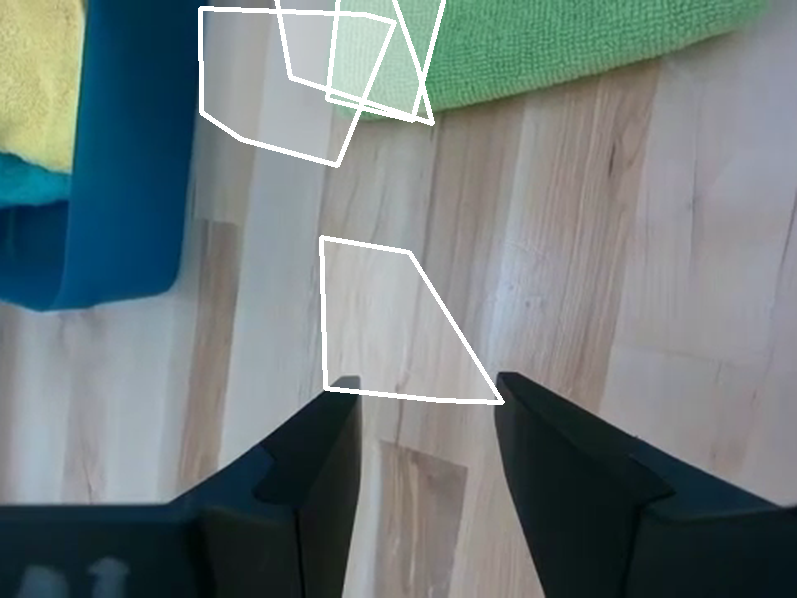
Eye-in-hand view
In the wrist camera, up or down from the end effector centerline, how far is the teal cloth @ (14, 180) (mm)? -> Up by 16mm.
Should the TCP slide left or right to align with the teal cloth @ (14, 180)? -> Left.
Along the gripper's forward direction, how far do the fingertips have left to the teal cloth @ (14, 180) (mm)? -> Around 232mm.
